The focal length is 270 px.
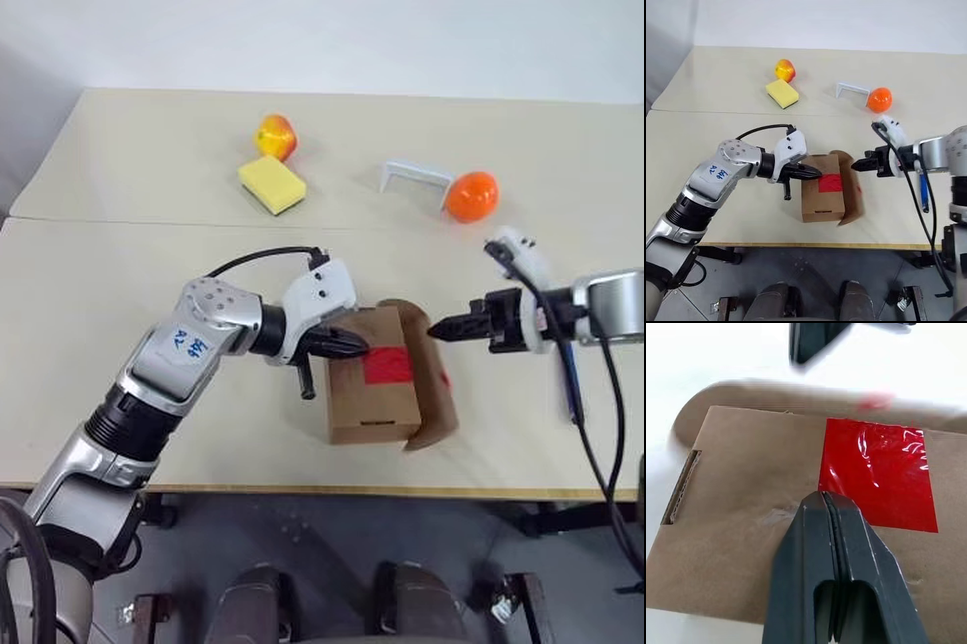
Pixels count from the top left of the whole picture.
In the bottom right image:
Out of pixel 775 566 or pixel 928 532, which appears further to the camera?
pixel 928 532

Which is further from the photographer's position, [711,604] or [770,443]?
[770,443]

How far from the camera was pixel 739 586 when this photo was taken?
0.09m

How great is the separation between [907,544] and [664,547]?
0.09m

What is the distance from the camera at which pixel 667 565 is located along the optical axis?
88 mm

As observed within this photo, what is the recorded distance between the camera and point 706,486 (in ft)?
0.35

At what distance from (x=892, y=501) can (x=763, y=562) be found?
54 millimetres

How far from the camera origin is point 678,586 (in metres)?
0.08

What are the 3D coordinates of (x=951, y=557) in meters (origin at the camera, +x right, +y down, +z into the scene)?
(0.052, 0.027, 0.094)

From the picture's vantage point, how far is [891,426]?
0.12 metres

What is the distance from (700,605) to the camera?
0.268 ft

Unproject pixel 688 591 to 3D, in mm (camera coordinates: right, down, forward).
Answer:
(-38, 35, 83)

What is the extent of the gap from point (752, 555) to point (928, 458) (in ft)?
0.28

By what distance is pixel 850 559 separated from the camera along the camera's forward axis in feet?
0.20

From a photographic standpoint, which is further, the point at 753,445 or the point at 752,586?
the point at 753,445

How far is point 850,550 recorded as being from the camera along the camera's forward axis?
62mm

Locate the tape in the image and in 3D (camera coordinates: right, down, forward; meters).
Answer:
[878,480], at (0.030, -0.001, 0.109)

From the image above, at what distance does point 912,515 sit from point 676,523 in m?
0.09
